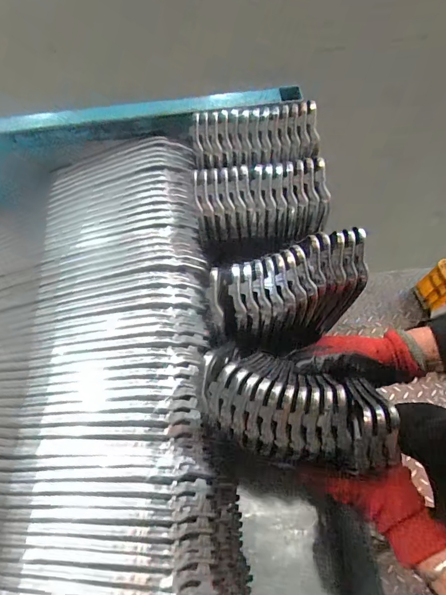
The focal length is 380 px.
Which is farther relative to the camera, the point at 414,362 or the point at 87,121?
the point at 87,121

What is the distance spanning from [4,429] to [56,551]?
18.4 cm

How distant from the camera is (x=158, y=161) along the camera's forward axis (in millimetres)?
638

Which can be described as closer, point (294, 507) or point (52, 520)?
point (52, 520)

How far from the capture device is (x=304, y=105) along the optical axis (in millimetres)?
564

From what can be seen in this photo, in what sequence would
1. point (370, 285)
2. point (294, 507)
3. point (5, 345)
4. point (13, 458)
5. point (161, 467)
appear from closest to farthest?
point (161, 467), point (13, 458), point (5, 345), point (294, 507), point (370, 285)

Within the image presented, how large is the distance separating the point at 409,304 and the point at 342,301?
0.85m

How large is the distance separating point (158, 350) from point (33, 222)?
15.56 inches

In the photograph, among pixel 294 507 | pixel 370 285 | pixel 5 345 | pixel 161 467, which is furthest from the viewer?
pixel 370 285

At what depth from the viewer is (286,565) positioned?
71.3 cm

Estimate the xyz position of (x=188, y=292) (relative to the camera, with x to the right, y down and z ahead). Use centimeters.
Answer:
(-5.1, -0.8, 55.1)

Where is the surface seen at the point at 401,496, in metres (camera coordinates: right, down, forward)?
(0.197, 0.219, 0.433)

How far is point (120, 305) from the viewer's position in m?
0.55

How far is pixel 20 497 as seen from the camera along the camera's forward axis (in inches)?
19.13

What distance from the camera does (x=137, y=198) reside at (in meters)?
0.61

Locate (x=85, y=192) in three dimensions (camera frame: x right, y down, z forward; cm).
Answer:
(-24.8, -18.9, 66.2)

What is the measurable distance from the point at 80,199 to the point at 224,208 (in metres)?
0.29

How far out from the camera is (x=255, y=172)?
0.52m

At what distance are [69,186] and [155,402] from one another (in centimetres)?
44.5

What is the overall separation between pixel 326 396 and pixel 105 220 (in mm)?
446

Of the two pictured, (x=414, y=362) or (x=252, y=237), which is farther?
(x=252, y=237)

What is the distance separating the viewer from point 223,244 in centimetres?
57.8

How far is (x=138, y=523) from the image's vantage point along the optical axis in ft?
1.41
